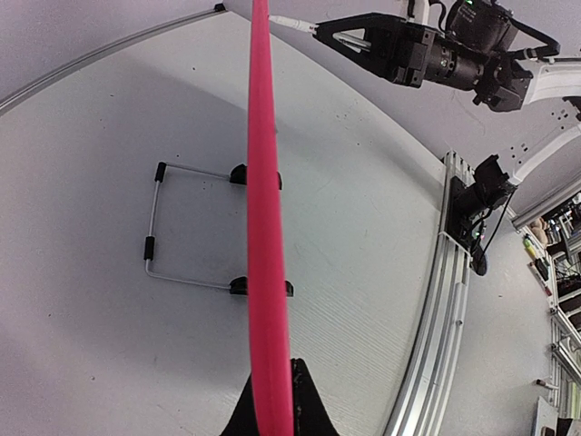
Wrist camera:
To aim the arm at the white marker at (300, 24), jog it 1.5 cm right and 13.7 cm up.
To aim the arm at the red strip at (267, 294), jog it 0.3 cm left and 5.1 cm up.
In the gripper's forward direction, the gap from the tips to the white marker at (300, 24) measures 24.7 cm.
